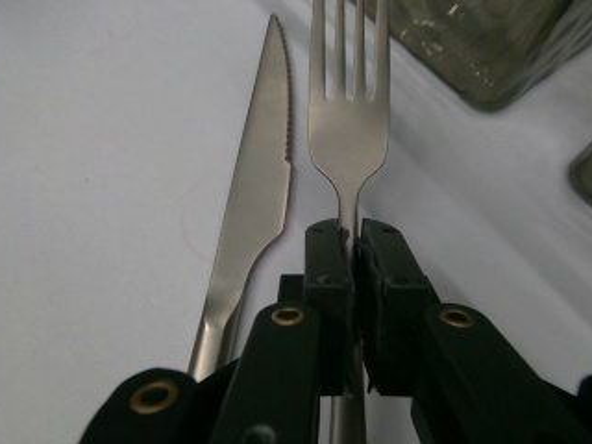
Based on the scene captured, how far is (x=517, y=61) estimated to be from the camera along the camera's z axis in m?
0.125

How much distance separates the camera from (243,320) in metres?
0.128

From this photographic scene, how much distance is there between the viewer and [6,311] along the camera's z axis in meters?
0.137

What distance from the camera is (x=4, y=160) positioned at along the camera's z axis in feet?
0.527

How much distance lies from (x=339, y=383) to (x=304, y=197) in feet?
0.252

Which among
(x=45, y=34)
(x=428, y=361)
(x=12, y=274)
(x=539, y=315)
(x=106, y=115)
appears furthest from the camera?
(x=45, y=34)

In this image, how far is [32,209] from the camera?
0.151 metres

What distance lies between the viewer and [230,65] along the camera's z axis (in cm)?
16.6

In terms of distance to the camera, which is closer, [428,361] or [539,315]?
[428,361]

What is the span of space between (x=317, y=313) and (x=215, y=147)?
100mm

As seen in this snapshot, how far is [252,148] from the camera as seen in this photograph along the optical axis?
14.7 centimetres

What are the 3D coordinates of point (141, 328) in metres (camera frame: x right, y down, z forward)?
(-0.049, 0.034, 0.130)

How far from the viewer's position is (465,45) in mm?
133

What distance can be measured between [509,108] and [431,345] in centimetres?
11.7

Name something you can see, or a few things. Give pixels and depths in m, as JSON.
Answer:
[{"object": "knife", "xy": [252, 209], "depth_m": 0.139}]

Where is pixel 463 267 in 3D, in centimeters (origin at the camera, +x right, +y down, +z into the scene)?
(5.3, 1.4, 12.6)

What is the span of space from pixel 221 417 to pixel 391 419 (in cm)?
6.5

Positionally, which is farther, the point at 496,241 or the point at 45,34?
the point at 45,34
